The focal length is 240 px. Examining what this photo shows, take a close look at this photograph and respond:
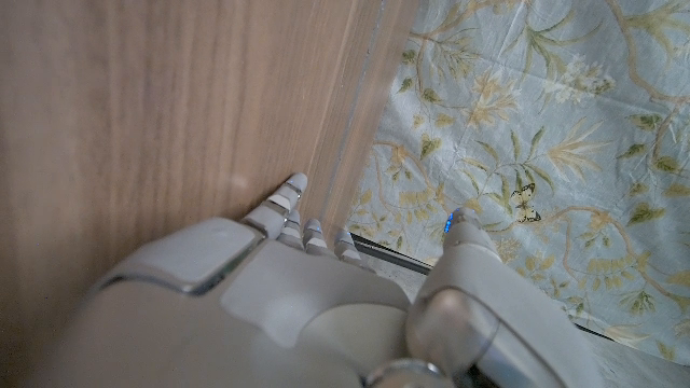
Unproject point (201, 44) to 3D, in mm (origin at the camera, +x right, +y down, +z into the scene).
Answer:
(-54, -52, 86)

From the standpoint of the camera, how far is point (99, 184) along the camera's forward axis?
0.074m

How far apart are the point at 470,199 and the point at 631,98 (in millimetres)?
299

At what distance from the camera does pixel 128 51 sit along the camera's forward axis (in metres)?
0.068

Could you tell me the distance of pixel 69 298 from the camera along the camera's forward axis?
0.077m

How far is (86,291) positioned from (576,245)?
735mm

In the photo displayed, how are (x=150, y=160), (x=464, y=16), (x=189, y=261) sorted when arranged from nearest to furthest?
(x=189, y=261)
(x=150, y=160)
(x=464, y=16)

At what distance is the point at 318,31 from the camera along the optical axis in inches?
6.11

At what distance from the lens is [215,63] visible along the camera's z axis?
0.094m

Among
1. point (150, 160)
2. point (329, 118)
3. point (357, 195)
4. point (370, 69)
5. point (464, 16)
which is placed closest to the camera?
point (150, 160)

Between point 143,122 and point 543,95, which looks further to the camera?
point 543,95

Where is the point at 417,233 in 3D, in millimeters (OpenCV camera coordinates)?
(169, 72, 599)

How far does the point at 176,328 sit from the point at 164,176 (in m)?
0.065

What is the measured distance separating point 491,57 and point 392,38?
22.8 centimetres

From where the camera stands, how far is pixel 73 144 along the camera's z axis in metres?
0.065

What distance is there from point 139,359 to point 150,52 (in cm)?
7.8

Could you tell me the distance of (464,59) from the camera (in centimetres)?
46.9

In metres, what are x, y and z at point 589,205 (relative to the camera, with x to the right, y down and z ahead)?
(0.495, 0.006, 0.495)

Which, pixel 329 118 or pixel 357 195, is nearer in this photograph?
pixel 329 118

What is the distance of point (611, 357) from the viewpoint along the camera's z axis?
0.588 meters

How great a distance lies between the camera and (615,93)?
1.391 feet

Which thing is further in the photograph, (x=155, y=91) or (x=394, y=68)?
(x=394, y=68)
